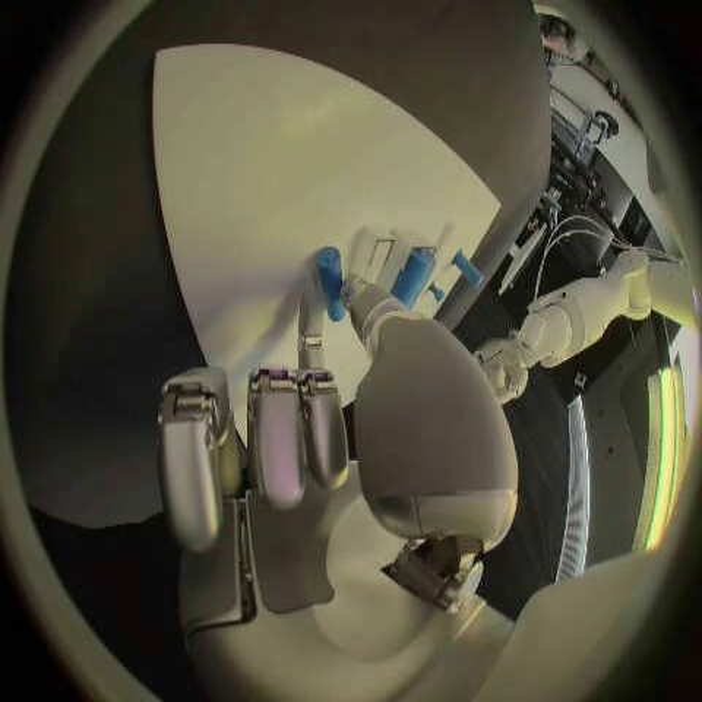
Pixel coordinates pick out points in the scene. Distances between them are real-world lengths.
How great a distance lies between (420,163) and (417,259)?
0.059 metres

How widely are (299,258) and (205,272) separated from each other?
0.053 m

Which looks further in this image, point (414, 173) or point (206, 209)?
point (414, 173)

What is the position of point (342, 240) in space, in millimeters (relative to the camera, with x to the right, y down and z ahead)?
(-2, -58, 122)

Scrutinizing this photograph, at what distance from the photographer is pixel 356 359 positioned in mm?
272

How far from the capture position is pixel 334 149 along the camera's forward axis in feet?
0.254

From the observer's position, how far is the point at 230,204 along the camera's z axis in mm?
67

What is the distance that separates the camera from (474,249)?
278mm

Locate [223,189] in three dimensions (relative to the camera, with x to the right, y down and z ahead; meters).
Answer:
(-0.051, -0.053, 0.061)

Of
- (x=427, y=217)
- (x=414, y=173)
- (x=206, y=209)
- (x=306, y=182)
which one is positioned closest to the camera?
(x=206, y=209)

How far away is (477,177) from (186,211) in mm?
251

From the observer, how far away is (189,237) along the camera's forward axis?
0.206 ft

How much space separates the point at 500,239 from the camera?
36.1 centimetres

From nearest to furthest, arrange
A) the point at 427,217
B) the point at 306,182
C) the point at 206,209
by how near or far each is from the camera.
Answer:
1. the point at 206,209
2. the point at 306,182
3. the point at 427,217

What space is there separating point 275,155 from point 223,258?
4.5 centimetres

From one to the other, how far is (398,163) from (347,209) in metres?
0.043

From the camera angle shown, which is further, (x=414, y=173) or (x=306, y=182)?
(x=414, y=173)

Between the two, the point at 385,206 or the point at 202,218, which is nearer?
the point at 202,218

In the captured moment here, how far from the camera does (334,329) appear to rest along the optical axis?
187 mm

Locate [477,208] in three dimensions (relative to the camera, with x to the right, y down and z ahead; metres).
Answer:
(0.168, -0.146, 0.195)

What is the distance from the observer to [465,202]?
0.172m

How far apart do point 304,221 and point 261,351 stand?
8.5cm

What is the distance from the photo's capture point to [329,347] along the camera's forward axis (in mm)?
202
